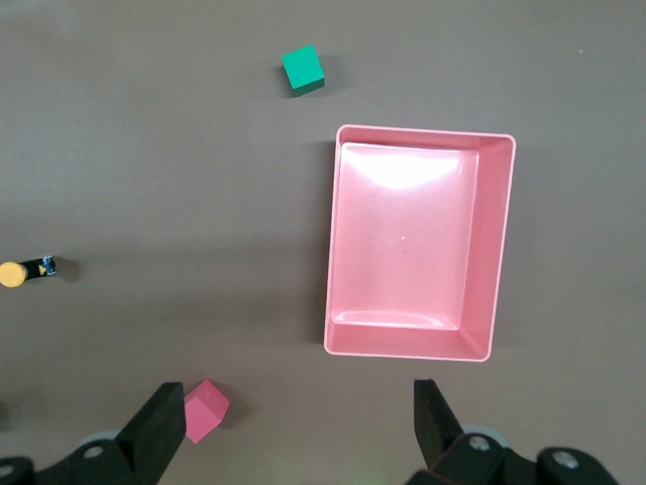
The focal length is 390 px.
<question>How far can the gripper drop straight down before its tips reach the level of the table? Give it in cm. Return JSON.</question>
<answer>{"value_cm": 48.5}</answer>
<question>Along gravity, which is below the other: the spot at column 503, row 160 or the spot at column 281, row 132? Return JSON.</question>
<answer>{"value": "spot at column 281, row 132"}</answer>
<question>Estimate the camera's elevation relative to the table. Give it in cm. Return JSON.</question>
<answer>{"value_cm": 63.8}</answer>
